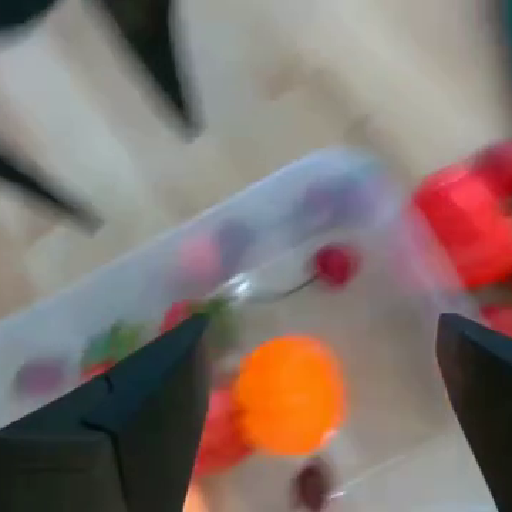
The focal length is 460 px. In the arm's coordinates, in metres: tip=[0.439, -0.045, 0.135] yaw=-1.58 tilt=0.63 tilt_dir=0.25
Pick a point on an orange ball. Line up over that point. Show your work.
Orange ball: at (286, 394)
Spot straight below the gripper: (365, 353)
Gap right in the picture ≈ -0.031 m
Gap up in the picture ≈ -0.018 m
Picture right, in the arm's axes = (cos(yaw), sin(yaw)) = (cos(-1.58), sin(-1.58)) = (-0.009, -1.000)
Picture up, in the arm's axes = (-sin(yaw), cos(yaw)) = (1.000, -0.009)
Move = gap right · picture right + gap up · picture up = -0.031 · (-0.009, -1.000) + (-0.018) · (1.000, -0.009) = (-0.018, 0.031) m
Target = tip + move = (0.439, -0.045) + (-0.018, 0.031) = (0.421, -0.014) m
Length of the move = √((-0.018)² + 0.031²) = 0.036 m
Lined up already (within 0.02 m)? 0.036 ≥ 0.02, so no
